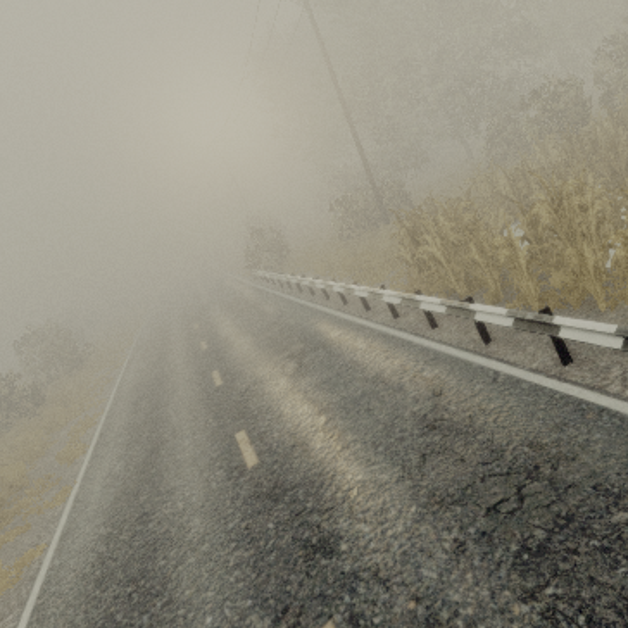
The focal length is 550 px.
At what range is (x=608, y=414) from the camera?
17.6 feet

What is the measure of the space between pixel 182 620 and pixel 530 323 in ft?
17.3

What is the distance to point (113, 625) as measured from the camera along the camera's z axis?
6.88 metres

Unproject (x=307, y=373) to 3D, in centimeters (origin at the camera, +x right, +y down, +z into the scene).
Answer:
(-6, 124, 1166)

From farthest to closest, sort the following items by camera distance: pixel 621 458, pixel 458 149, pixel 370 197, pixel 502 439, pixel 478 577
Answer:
pixel 458 149, pixel 370 197, pixel 502 439, pixel 621 458, pixel 478 577

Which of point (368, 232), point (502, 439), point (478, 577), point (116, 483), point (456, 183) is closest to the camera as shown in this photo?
point (478, 577)

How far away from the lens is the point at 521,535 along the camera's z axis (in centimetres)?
450

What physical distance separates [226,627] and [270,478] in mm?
2555

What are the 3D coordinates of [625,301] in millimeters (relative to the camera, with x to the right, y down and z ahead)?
(4631, -192, 7578)

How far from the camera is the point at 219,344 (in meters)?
19.5

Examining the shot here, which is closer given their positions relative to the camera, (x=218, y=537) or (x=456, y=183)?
(x=218, y=537)

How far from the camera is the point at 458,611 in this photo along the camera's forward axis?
4.16 m

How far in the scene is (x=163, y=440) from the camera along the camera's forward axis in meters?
12.6

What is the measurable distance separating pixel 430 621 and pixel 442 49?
3014 centimetres

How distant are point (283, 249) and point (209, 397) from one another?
71.3 feet

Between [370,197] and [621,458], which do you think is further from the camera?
[370,197]

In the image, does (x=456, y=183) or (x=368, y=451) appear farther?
(x=456, y=183)

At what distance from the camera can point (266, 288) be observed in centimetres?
2756

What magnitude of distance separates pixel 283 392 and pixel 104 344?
30838 millimetres

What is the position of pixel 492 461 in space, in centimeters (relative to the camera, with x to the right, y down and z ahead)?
(191, 157, 566)

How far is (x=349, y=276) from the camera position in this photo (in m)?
20.7
